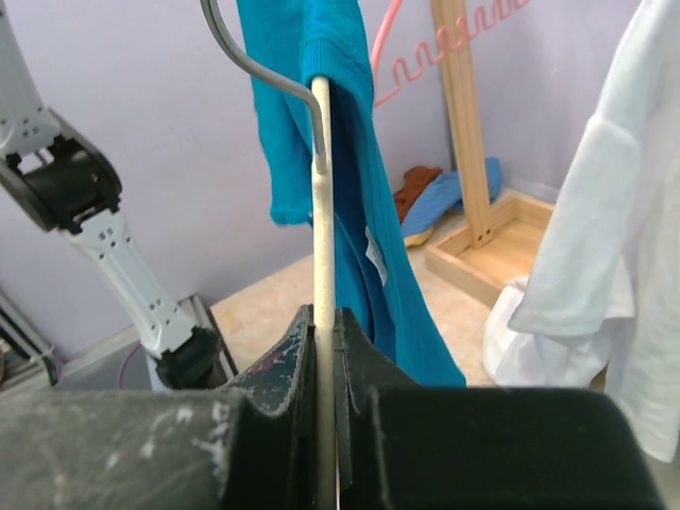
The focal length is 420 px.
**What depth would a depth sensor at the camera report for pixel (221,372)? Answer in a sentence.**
The camera is separated from pixel (221,372) by 0.626 m.

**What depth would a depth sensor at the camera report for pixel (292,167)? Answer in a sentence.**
The camera is separated from pixel (292,167) by 0.193 m.

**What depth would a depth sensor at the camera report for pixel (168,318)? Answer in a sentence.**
The camera is separated from pixel (168,318) by 0.521 m.

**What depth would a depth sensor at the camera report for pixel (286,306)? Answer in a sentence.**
The camera is separated from pixel (286,306) by 0.807 m.

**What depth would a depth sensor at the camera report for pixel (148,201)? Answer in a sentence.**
The camera is separated from pixel (148,201) by 0.778 m.

